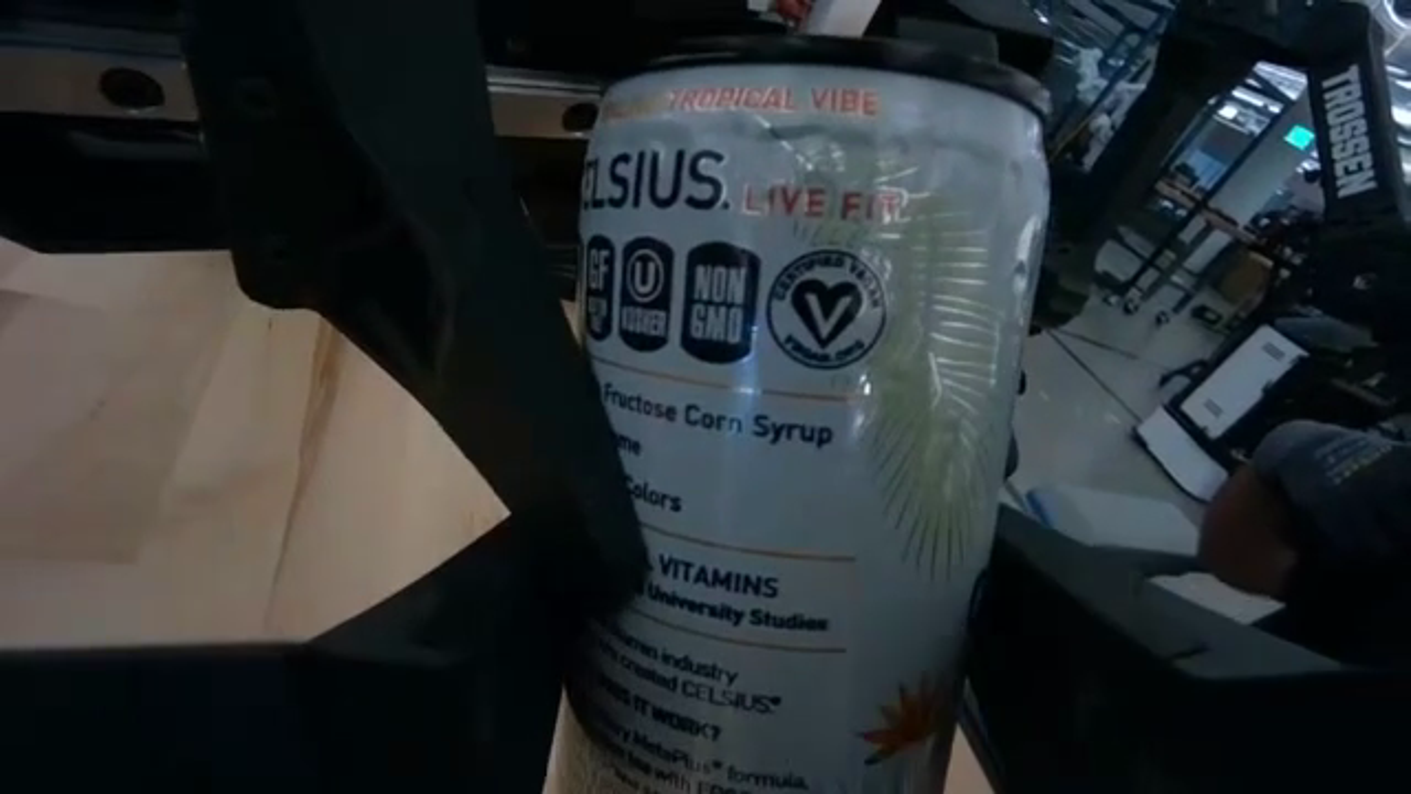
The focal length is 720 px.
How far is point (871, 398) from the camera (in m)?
0.070
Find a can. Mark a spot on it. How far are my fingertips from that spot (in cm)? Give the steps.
Where the fingertips would meet: pixel (776, 528), depth ≈ 11.0 cm
Can: pixel (816, 173), depth ≈ 6.6 cm
Forward = object depth − fingertip depth = 6.6 − 11.0 = -4.4 cm
Right of the fingertips ≈ 0.0 cm
Down from the fingertips ≈ -4.1 cm
Straight-line distance = √(forward² + right² + down²) = √((-4.4)² + 0.0² + (-4.1)²) = 6.0 cm
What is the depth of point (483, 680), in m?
0.062
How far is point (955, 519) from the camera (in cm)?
7.6
